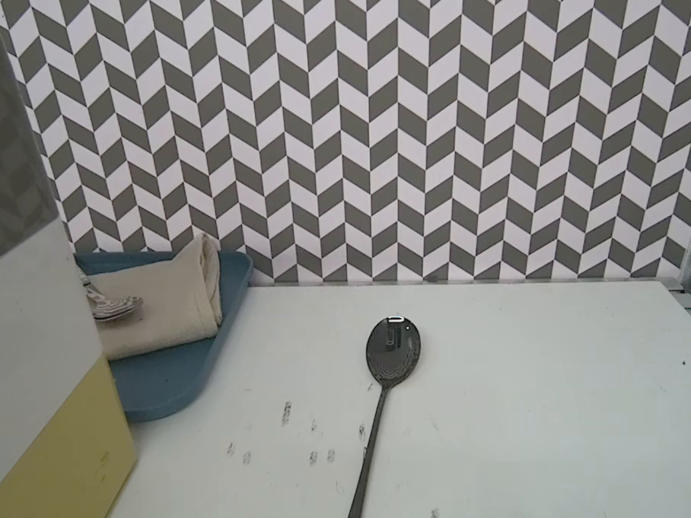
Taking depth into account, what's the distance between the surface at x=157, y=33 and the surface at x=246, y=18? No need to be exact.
The distance is about 8 centimeters.
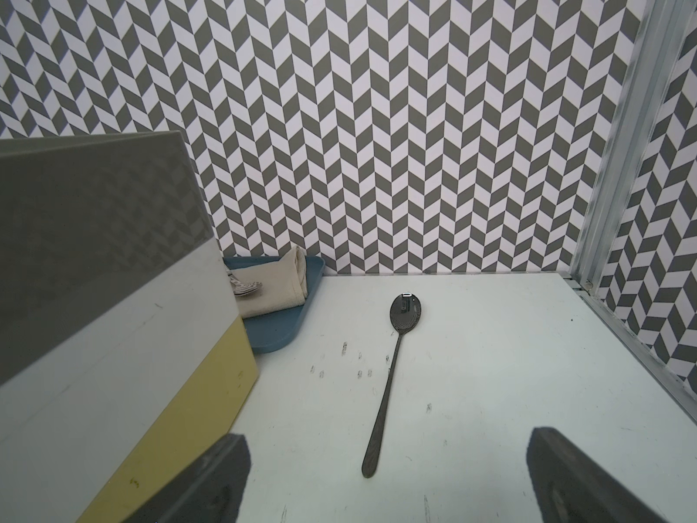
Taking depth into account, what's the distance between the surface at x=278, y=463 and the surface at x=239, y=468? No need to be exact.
The distance is about 18 centimeters.
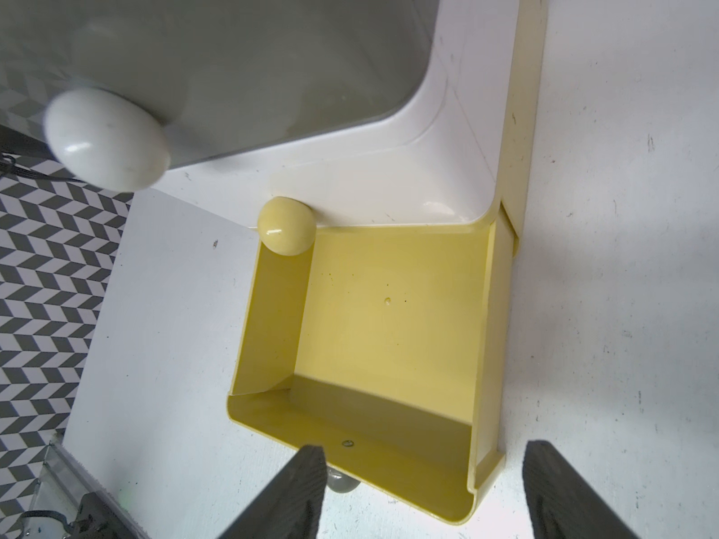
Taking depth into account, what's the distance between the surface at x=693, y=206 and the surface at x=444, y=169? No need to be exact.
The distance is about 15 centimeters.
